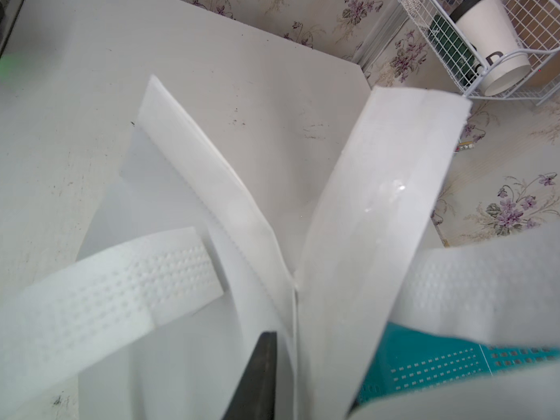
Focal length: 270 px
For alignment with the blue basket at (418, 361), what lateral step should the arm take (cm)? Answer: About 18.2 cm to the right.
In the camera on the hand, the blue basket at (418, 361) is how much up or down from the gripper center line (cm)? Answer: Target offset 28.5 cm down.
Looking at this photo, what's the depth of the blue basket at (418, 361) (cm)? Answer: The camera is 38.4 cm from the blue basket at (418, 361).
